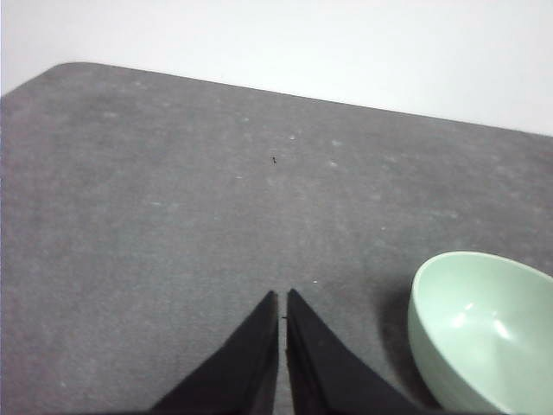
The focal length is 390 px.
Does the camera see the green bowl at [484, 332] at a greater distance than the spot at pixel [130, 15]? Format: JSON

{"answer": false}

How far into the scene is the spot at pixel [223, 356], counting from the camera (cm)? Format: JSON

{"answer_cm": 8.4}

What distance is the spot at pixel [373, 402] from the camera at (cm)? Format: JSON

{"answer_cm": 6.8}

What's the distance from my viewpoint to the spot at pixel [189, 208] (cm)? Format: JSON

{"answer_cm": 36.1}

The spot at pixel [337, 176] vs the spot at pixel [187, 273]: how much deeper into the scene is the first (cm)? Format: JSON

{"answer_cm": 18.2}

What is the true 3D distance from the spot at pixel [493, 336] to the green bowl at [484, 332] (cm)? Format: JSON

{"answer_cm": 0.7}

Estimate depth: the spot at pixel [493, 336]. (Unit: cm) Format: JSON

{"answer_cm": 28.0}

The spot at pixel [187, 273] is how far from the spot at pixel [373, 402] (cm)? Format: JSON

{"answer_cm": 24.0}

